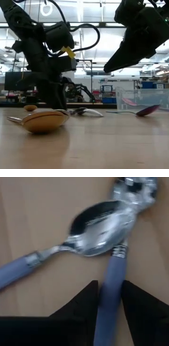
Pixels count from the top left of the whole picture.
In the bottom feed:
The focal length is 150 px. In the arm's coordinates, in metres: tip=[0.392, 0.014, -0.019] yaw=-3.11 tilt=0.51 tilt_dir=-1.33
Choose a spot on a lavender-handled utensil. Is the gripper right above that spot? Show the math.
Lavender-handled utensil: pixel (110, 294)
Where the gripper would land: (113, 289)
Offset right in the picture: about -0.001 m
Offset up in the picture: about -0.003 m
Picture right, in the arm's axes = (cos(yaw), sin(yaw)) = (cos(-3.11), sin(-3.11)) = (-1.000, -0.032)
Picture up, in the arm's axes = (-sin(yaw), cos(yaw)) = (0.032, -1.000)
Move = offset right * picture right + offset up * picture up = -0.001 * (-1.000, -0.032) + (-0.003) * (0.032, -1.000) = (0.001, 0.003) m
New position = tip + move = (0.392, 0.014) + (0.001, 0.003) = (0.393, 0.017) m
Distance to move = sqrt(0.001^2 + 0.003^2) = 0.003 m
Lined up (within 0.02 m)? 0.003 < 0.02, so yes
